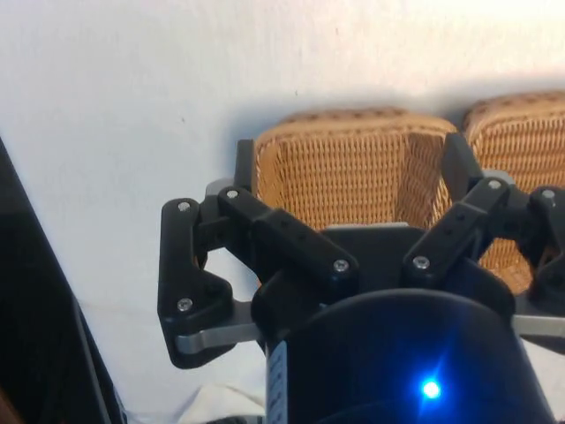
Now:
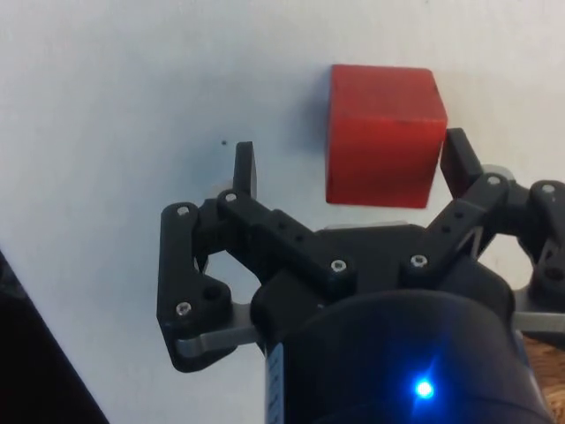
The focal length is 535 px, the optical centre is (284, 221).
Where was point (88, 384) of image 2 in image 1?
[18, 167]
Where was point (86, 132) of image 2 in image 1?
out of view
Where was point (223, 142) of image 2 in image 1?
out of view
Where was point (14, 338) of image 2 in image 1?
out of view
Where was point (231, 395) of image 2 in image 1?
[143, 178]
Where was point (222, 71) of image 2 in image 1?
out of view
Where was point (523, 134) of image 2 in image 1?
out of view
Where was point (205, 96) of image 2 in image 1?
out of view
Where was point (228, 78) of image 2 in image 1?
out of view
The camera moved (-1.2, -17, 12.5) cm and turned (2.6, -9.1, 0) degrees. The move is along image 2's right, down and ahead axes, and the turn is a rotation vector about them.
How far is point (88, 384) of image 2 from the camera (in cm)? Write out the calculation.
Match in image 1: (18, 167)
Lens distortion: small
Without the rotation = (18, 167) rotated by (-2.6, 9.1, 0) degrees = (118, 194)
Disparity in y = 194 - 384 = -190 px
Pixels from centre = 194 - 221 = -27 px
Depth = (focal length * move down - pixels from centre * move ahead) / disparity = (535 * (-17) - (-27) * 12.5) / (-190) = (-9095 - (-337.5)) / (-190) = -8757.5 / (-190) = 46.1 cm
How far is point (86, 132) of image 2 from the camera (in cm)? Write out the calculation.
Match in image 1: out of view, so can't triangulate
Estimated depth ~ 29.8 cm
